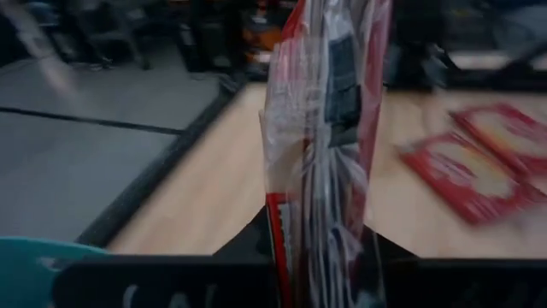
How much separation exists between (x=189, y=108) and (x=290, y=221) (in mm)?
2444

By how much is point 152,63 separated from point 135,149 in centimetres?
174.9

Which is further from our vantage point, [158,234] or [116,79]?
[116,79]

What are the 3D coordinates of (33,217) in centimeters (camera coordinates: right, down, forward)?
(-139.3, 35.2, 157.7)

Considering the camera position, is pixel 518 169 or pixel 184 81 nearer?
pixel 518 169

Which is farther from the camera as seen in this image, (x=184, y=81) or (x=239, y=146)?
(x=184, y=81)

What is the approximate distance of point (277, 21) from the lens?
2429mm

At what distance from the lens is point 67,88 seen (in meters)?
3.069

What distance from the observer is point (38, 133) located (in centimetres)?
234.5

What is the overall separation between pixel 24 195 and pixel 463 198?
231.5 centimetres

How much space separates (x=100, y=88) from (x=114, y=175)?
1.680 metres

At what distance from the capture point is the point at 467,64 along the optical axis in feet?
1.907

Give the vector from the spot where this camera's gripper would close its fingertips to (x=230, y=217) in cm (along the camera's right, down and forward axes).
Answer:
(-7.0, 6.3, 26.1)

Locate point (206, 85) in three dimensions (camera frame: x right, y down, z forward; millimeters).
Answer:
(-667, -690, 2672)

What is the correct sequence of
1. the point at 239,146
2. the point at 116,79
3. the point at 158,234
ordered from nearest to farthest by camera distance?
the point at 158,234 < the point at 239,146 < the point at 116,79

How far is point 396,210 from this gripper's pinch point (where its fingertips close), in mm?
282

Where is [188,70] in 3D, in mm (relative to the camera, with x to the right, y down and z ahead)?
(-947, -936, 3004)

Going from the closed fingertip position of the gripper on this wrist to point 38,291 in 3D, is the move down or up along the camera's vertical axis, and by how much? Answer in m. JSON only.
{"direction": "down", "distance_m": 0.101}

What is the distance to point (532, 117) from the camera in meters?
0.449

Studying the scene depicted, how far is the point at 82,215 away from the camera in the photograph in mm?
1550

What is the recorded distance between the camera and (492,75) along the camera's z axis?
20.43 inches

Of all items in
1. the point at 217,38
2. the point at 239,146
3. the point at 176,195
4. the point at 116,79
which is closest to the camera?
the point at 176,195

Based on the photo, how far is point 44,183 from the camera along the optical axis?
181.0 cm

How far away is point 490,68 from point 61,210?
2.043m

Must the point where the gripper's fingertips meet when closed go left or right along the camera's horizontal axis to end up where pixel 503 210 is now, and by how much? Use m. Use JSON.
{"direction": "right", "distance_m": 0.259}

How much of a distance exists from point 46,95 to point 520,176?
3.904 m

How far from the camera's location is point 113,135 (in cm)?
218.3
